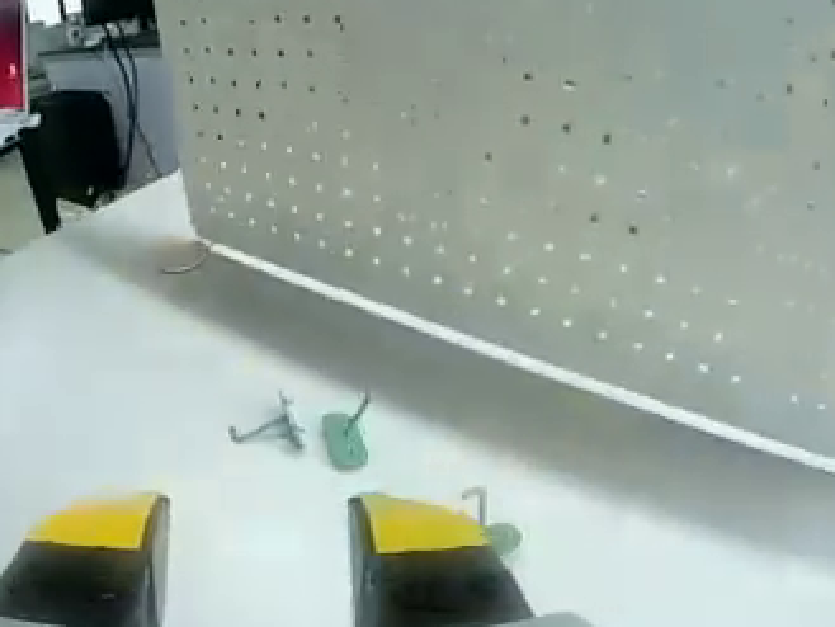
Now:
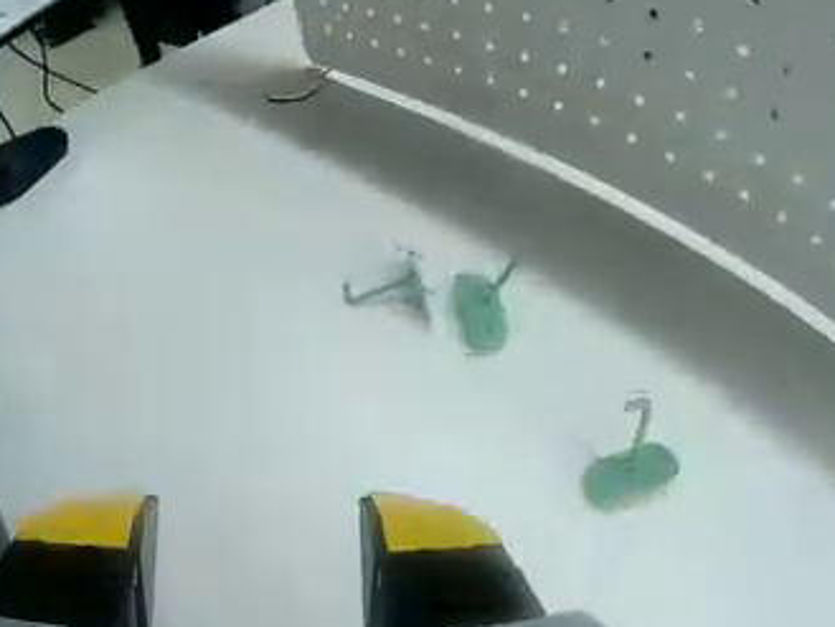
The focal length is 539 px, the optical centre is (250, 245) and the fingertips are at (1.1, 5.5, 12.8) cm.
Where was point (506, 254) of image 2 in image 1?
[360, 393]
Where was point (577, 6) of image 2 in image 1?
[428, 186]
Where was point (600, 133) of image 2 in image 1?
[441, 289]
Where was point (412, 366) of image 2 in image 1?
[290, 487]
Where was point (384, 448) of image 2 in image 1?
[271, 552]
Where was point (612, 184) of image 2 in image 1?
[446, 325]
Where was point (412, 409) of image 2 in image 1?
[291, 520]
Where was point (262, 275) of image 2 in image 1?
[161, 423]
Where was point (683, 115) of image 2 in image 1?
[510, 268]
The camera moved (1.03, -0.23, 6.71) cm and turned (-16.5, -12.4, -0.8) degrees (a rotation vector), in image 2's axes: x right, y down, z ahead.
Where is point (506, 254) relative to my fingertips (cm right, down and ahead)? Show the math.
In image 1: (360, 393)
Lens distortion: too large to triangulate
Estimated depth ≈ 27.4 cm
Right of the camera ≈ 14.1 cm
Down from the camera ≈ 0.5 cm
Offset = (right, down, depth) − fingertips = (14.1, 0.5, 27.4) − (1.1, 5.5, 12.8) = (13.0, -5.0, 14.6) cm
Between the fingers? no
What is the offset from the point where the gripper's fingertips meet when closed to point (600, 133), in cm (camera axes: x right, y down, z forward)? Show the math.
In image 1: (441, 289)
Lens distortion: too large to triangulate
Estimated depth ≈ 26.1 cm
Right of the camera ≈ 20.4 cm
Down from the camera ≈ -6.5 cm
Offset = (right, down, depth) − fingertips = (20.4, -6.5, 26.1) − (1.1, 5.5, 12.8) = (19.3, -12.0, 13.3) cm
Between the fingers? no
